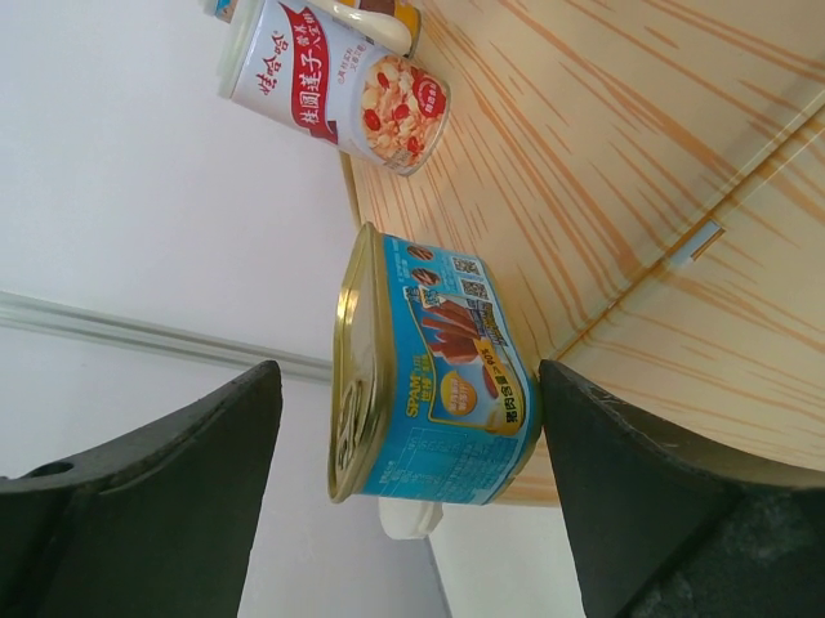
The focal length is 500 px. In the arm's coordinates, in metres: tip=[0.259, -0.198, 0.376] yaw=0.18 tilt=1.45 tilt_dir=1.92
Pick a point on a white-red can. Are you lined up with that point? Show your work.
White-red can: at (297, 67)
Going straight down, the gripper lands at: (408, 372)
Offset right in the picture: about -0.057 m
Offset up in the picture: about 0.177 m
Picture right, in the arm's axes = (cos(yaw), sin(yaw)) = (cos(0.18), sin(0.18)) = (0.984, 0.179)
Picture up, in the arm's axes = (-sin(yaw), cos(yaw)) = (-0.179, 0.984)
Move = offset right * picture right + offset up * picture up = -0.057 * (0.984, 0.179) + 0.177 * (-0.179, 0.984) = (-0.088, 0.164) m
Target = tip + move = (0.259, -0.198) + (-0.088, 0.164) = (0.171, -0.034) m
Length of the move = sqrt((-0.088)^2 + 0.164^2) = 0.186 m
Lined up (within 0.02 m)? 0.186 >= 0.02, so no
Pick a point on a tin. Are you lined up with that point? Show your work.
Tin: at (436, 424)
Going straight down, the gripper lands at: (408, 372)
Offset right in the picture: about 0.013 m
Offset up in the picture: about -0.019 m
Picture right, in the arm's axes = (cos(yaw), sin(yaw)) = (cos(0.18), sin(0.18)) = (0.984, 0.179)
Picture up, in the arm's axes = (-sin(yaw), cos(yaw)) = (-0.179, 0.984)
Move = offset right * picture right + offset up * picture up = 0.013 * (0.984, 0.179) + (-0.019) * (-0.179, 0.984) = (0.016, -0.016) m
Target = tip + move = (0.259, -0.198) + (0.016, -0.016) = (0.275, -0.214) m
Length of the move = sqrt(0.016^2 + (-0.016)^2) = 0.023 m
Lined up (within 0.02 m)? 0.023 >= 0.02, so no
